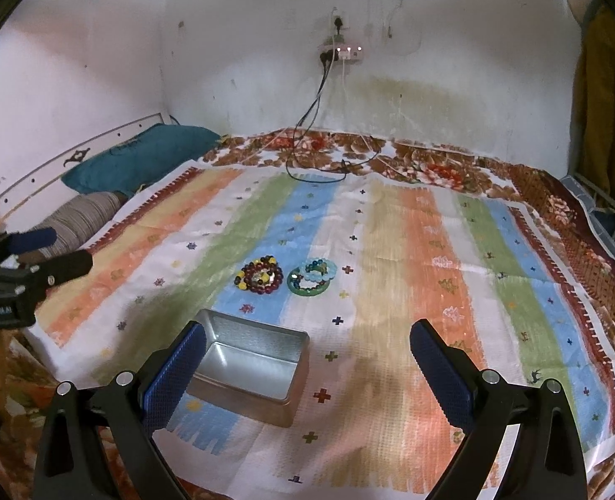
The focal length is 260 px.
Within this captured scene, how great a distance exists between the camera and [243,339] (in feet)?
1.025

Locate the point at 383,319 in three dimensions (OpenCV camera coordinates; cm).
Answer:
(11.3, 10.3, 36.3)

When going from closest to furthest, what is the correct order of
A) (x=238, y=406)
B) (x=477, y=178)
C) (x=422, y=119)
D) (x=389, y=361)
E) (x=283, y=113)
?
(x=238, y=406), (x=389, y=361), (x=477, y=178), (x=422, y=119), (x=283, y=113)

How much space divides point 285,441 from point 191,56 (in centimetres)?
151.0

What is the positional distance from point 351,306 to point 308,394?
15.7cm

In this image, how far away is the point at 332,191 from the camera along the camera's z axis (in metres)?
0.724

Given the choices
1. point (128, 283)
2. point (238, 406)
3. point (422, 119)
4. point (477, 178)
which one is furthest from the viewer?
point (422, 119)

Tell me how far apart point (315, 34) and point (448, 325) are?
43.93 inches

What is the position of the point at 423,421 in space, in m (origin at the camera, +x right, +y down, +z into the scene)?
(0.134, 0.198, 0.226)

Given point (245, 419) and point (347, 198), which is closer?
point (245, 419)

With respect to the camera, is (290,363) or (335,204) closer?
(290,363)

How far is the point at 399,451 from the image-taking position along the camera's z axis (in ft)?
0.656

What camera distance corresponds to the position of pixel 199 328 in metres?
0.104

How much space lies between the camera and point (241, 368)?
0.299m

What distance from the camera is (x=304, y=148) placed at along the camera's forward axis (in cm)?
100.9

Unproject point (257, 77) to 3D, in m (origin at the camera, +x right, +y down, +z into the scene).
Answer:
(-0.230, -0.781, 0.959)

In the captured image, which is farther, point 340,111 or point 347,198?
point 340,111

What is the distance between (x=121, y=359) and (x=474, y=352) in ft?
1.711

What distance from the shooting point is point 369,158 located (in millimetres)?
905

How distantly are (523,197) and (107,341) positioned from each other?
125.9 centimetres

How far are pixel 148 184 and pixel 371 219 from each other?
0.765 m

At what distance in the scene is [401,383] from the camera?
27.4 cm

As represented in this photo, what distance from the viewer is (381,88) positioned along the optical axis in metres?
0.868
